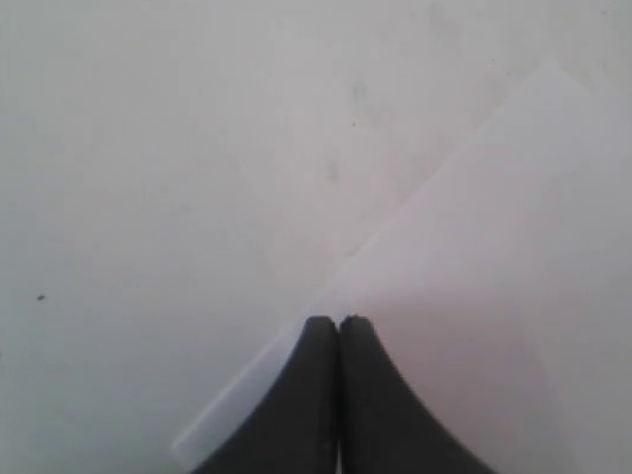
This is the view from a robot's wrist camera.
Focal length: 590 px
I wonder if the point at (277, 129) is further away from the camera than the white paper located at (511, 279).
No

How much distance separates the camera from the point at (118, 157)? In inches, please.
5.0 inches

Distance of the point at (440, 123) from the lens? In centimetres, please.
18.2 centimetres

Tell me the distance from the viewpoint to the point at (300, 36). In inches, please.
6.5 inches

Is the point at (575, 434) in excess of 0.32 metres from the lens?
No

